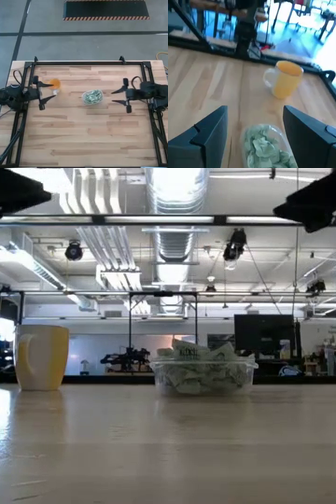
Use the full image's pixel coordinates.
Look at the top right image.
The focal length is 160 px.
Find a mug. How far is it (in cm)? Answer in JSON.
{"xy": [285, 79], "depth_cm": 46.1}
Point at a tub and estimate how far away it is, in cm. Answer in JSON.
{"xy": [265, 146], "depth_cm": 30.0}
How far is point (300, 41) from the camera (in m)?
3.821
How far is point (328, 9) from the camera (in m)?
4.020
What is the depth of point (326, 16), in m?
4.124
